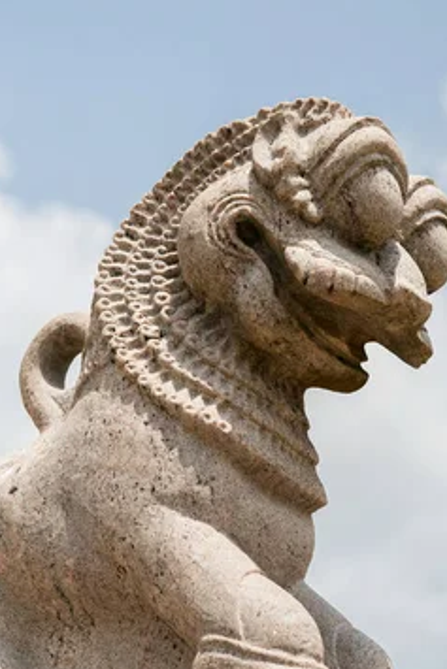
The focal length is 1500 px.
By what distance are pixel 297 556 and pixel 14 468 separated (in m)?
0.89

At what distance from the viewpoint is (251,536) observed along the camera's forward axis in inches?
169

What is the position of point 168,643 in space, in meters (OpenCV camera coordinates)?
(-0.15, 0.87, 4.20)

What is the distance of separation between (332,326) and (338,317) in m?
0.04

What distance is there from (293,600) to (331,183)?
123 centimetres

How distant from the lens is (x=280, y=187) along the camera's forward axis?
4450mm

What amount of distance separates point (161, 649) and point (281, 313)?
1.03 m

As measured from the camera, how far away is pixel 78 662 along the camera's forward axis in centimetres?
426

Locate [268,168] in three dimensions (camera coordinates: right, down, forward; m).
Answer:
(0.13, -0.49, 4.48)

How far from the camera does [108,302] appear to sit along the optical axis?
180 inches

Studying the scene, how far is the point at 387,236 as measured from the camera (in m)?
4.46

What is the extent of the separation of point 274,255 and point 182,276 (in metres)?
0.30

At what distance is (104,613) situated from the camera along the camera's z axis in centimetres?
426

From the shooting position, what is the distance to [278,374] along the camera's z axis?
451 cm

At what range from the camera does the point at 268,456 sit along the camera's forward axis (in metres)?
4.32

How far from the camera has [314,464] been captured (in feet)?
14.7

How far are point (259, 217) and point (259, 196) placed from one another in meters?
0.07

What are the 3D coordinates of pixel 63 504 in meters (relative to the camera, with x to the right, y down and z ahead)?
(-0.46, 0.49, 4.28)
